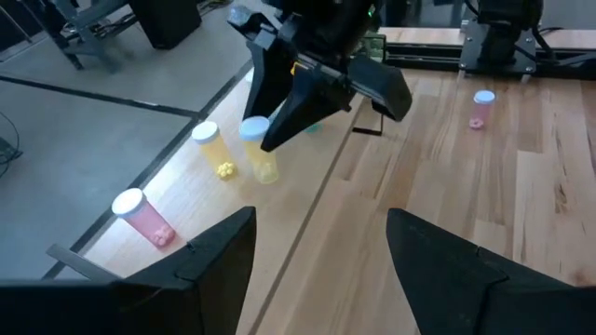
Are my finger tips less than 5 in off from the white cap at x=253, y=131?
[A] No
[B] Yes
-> A
